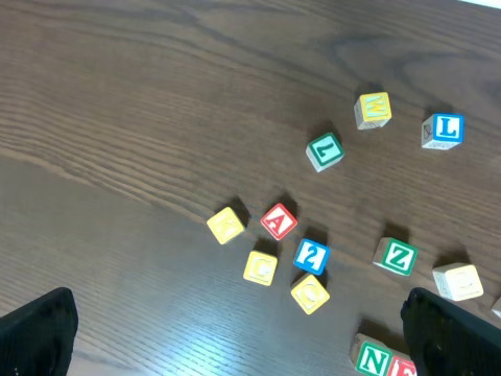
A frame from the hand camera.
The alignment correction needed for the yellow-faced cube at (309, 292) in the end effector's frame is 7.5 cm right and 17.6 cm down.
